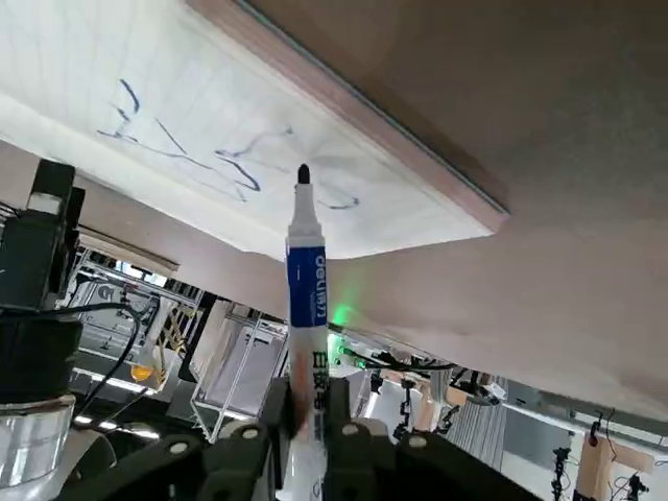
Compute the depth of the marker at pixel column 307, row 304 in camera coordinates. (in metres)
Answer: About 0.128 m
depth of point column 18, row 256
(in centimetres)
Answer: About 25.3 cm
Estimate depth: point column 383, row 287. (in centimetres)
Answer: About 36.7 cm
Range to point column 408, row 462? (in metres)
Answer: About 0.097 m
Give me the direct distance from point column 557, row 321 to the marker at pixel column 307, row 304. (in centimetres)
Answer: About 22.5 cm
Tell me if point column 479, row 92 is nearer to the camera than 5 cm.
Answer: No
